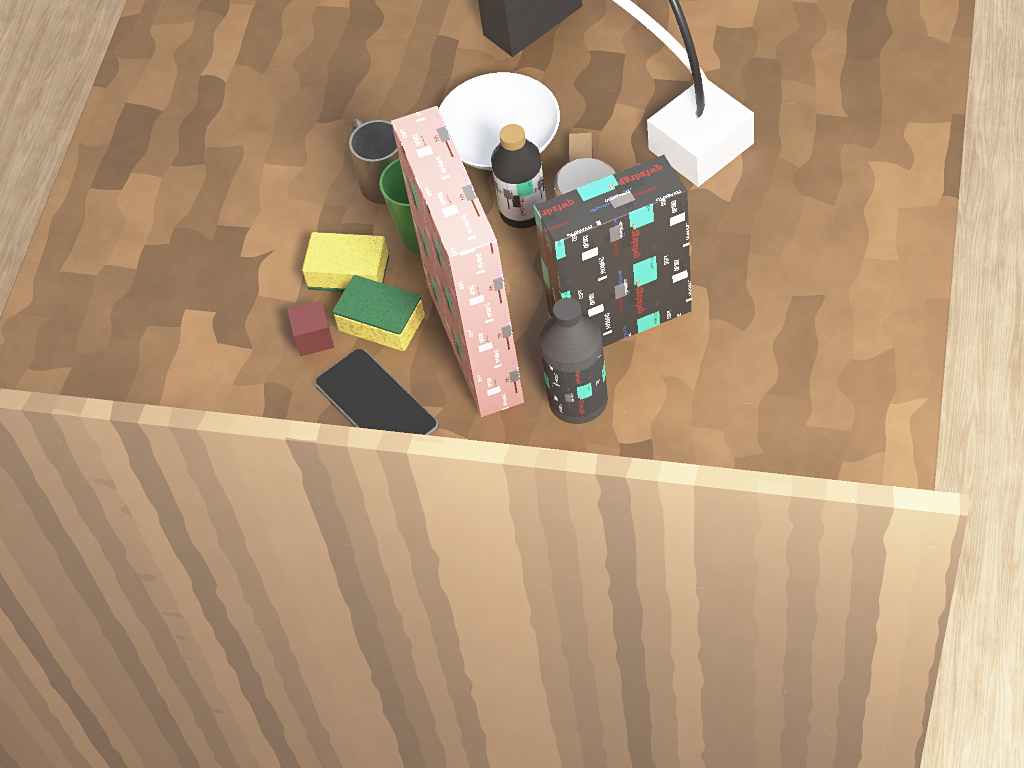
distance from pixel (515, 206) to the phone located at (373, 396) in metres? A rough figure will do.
0.3
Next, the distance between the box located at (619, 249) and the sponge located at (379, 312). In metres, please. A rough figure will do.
0.3
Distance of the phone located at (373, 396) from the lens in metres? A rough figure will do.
2.3
